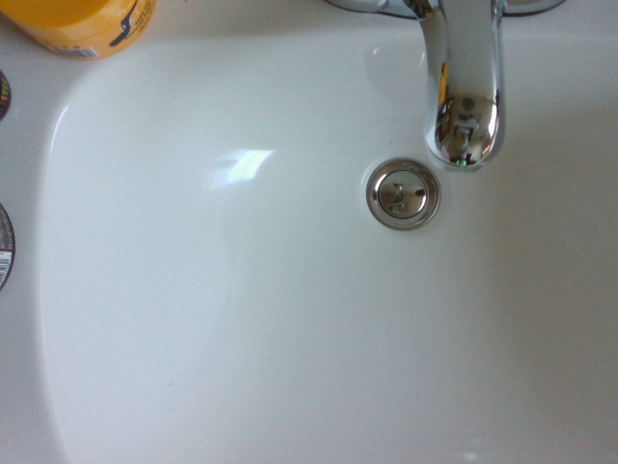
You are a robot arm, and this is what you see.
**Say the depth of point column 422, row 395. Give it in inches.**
13.7 in

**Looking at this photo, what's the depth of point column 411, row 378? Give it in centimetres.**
34.9 cm

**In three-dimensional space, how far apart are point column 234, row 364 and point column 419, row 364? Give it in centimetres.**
11.1 cm

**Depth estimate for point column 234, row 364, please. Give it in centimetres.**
35.3 cm

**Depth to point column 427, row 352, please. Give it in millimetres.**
350 mm

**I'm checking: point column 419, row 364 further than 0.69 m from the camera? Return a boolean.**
False

